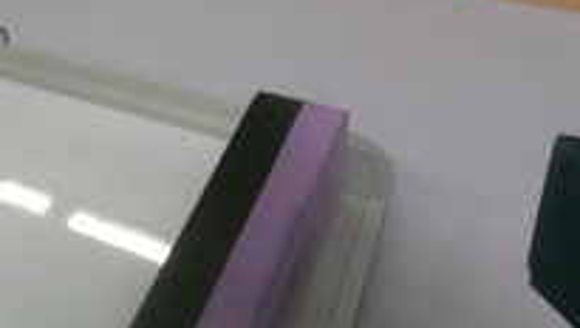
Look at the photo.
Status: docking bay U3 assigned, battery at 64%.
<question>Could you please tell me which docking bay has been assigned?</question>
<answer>The assigned docking bay is U3.</answer>
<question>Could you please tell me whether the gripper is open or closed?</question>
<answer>Can't tell from this view.</answer>
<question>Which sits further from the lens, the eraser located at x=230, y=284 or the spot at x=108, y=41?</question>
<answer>spot at x=108, y=41</answer>
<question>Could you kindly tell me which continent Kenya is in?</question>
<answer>Kenya is in Africa.</answer>
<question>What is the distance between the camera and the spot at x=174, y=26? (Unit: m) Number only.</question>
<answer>0.287</answer>
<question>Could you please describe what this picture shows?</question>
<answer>A black and purple block that looks like an eraser rests near the corner of a shiny whiteboard, with a dark object partly visible at the right edge.</answer>
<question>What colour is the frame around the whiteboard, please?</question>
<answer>Light grey.</answer>
